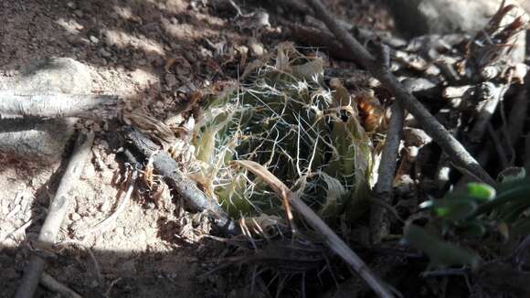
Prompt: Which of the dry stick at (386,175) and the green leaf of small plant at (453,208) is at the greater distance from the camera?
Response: the dry stick

